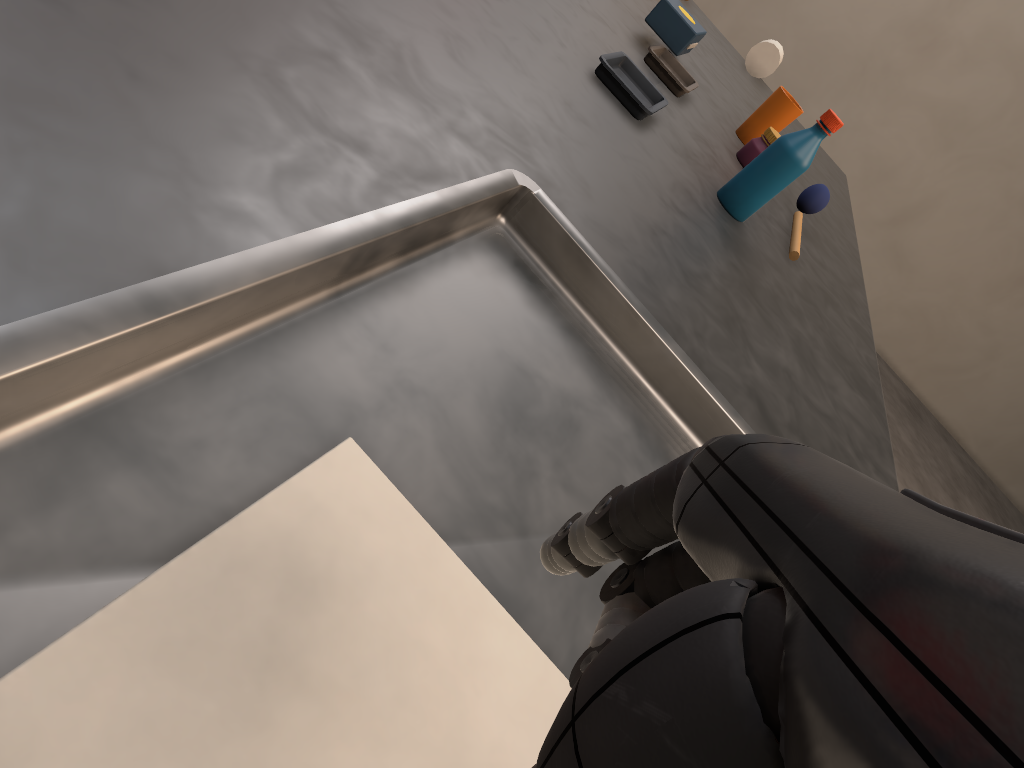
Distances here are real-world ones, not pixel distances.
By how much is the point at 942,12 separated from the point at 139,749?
457.0 cm

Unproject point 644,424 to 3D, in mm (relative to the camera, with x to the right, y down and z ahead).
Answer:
(90, 28, 436)

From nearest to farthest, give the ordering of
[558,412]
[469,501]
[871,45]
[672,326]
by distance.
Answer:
[469,501] → [558,412] → [672,326] → [871,45]

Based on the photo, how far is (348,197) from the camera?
14.85 inches

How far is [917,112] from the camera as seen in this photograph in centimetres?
368.0

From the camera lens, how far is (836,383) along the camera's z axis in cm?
79.2

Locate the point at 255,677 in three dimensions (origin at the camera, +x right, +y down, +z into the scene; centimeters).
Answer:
(-7.3, 8.4, 18.3)

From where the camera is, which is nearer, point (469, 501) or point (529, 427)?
point (469, 501)

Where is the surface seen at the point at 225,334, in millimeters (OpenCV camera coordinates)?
(-117, -20, 262)

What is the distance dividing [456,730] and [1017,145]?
4.630m

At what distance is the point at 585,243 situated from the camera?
0.454m

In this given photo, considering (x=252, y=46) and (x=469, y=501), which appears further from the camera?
(x=252, y=46)

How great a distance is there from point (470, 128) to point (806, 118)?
4086 millimetres

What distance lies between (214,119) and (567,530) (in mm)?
304

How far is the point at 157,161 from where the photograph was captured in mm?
300

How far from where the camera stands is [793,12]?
368.6 cm

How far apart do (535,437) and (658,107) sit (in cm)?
70.2

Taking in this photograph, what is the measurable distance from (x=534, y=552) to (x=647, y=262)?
1.264 feet

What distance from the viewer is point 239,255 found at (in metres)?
0.249

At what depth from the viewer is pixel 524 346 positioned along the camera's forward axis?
397 mm

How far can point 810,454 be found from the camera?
9.8 centimetres

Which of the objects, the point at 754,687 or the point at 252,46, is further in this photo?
the point at 252,46

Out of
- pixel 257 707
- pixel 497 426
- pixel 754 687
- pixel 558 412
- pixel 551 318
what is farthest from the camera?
pixel 551 318
